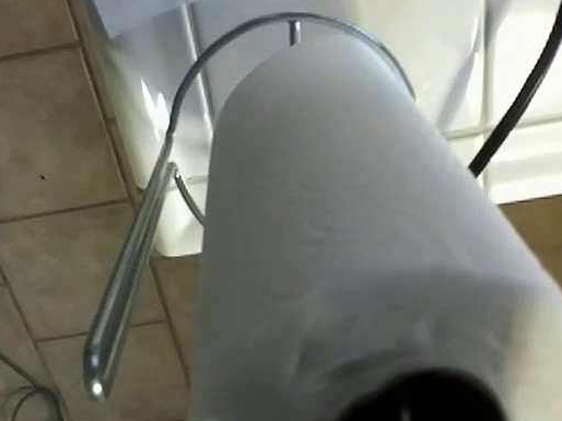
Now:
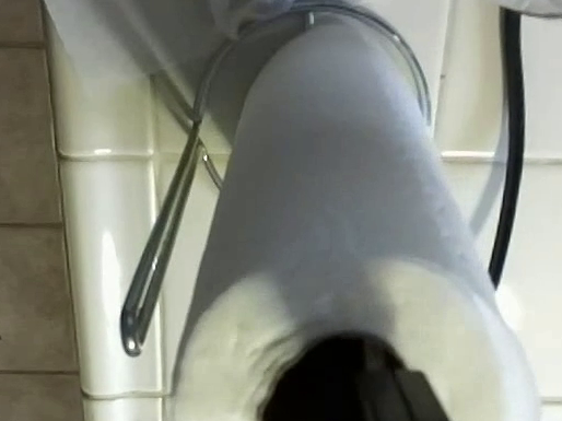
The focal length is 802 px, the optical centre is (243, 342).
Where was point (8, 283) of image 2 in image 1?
[38, 119]
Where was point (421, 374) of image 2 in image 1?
moved
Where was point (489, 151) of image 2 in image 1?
out of view
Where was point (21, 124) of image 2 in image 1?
out of view
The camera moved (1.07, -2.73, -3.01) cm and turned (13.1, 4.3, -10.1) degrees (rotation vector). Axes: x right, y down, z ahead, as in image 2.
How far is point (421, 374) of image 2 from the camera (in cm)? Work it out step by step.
In image 1: it moved, so can't triangulate
Depth by eye ≈ 16.4 cm
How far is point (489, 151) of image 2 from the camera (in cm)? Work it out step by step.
In image 1: out of view, so can't triangulate
Depth by eye ≈ 43.7 cm
